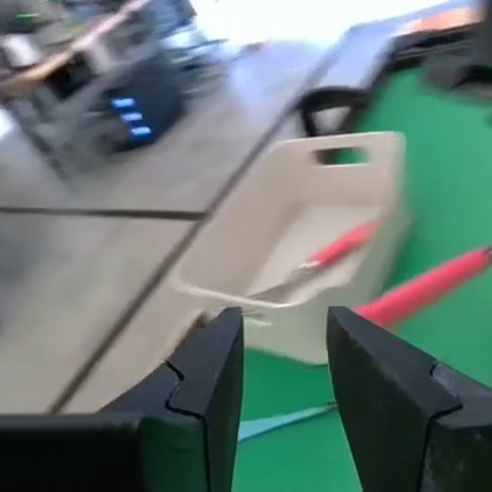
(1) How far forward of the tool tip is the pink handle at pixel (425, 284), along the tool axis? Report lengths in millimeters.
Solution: 81 mm or so.
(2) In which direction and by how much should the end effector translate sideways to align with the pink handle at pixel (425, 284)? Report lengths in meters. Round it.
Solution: Probably 0.07 m right.
